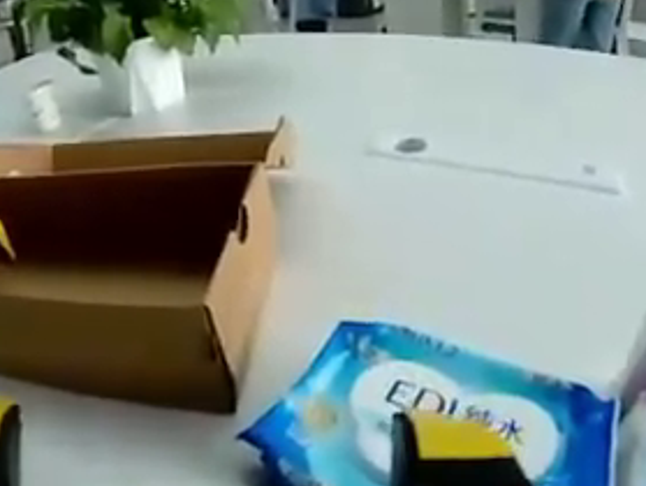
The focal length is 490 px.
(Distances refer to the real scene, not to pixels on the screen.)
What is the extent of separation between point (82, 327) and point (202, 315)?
7.7 centimetres

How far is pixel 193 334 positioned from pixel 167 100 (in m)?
0.624

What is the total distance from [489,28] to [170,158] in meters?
2.948

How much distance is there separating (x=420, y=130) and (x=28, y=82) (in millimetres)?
1155

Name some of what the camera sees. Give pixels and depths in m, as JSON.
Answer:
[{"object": "box", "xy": [103, 262], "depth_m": 0.406}, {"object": "potted plant", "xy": [133, 19], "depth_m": 0.613}, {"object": "blue wipes pack", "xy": [339, 431], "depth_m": 0.220}]

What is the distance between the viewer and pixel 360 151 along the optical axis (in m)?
0.560

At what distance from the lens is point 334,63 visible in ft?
2.908

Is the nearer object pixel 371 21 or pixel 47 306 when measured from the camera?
pixel 47 306

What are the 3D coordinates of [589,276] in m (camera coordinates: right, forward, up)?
(0.214, 0.347, -0.032)

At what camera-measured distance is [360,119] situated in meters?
0.640

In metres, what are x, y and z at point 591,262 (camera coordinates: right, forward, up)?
(0.224, 0.360, -0.022)

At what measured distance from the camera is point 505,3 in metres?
2.688

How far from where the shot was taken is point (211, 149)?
0.505 m

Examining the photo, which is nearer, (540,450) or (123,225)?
(540,450)

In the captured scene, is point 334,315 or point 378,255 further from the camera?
point 378,255

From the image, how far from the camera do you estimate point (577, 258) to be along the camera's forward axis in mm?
367

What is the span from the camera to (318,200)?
1.568ft

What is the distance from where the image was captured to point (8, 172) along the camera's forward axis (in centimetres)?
43.2
